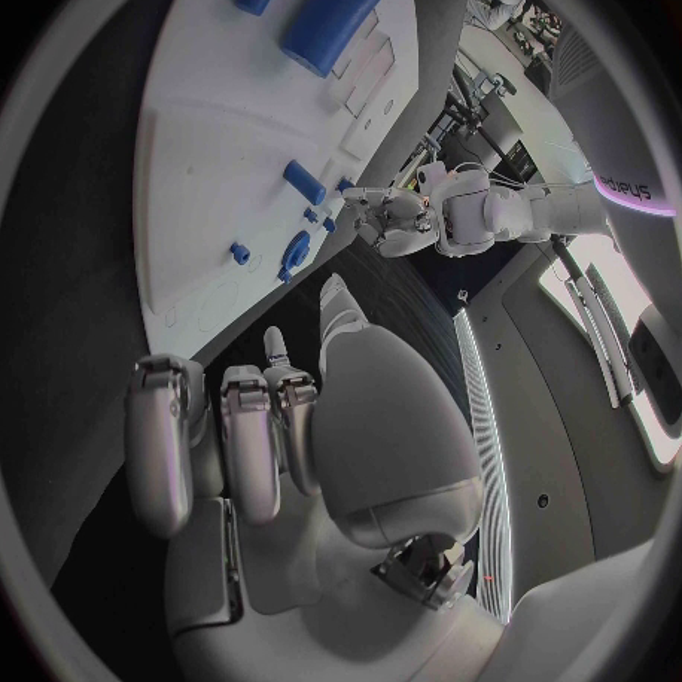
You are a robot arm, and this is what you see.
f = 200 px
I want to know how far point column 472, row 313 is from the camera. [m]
2.539m
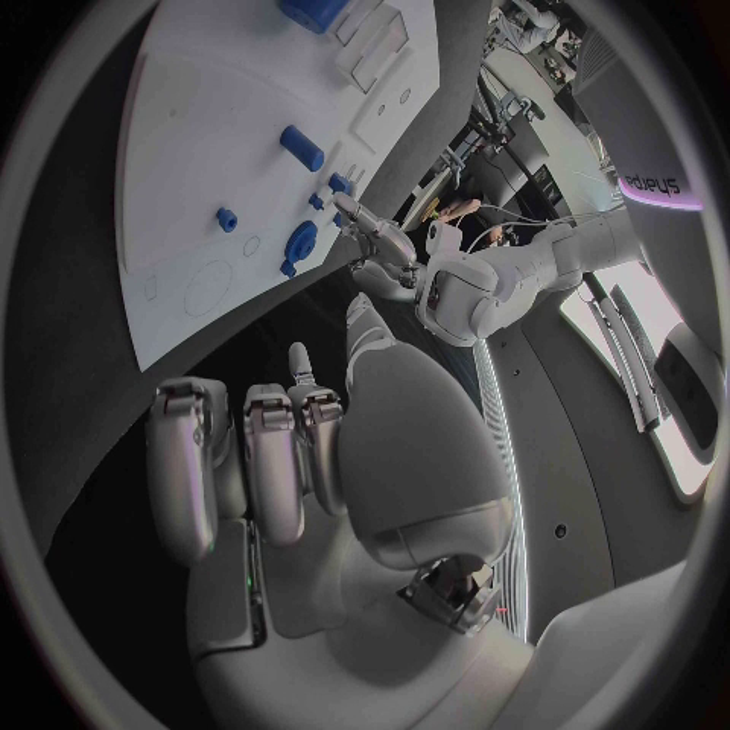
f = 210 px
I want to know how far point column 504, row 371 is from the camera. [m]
2.001m
